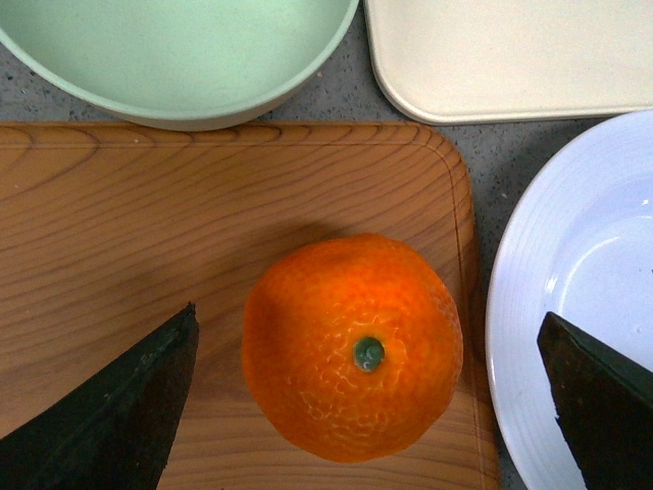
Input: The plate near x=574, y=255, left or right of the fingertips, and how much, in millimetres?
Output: right: 116 mm
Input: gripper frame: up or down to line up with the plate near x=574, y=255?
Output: down
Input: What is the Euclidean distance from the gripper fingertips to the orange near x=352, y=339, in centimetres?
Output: 1.1 cm
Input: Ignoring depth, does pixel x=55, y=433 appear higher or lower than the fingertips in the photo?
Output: lower
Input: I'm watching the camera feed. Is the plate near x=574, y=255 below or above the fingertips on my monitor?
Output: above
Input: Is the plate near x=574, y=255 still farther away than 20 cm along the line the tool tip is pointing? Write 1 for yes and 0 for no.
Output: 0
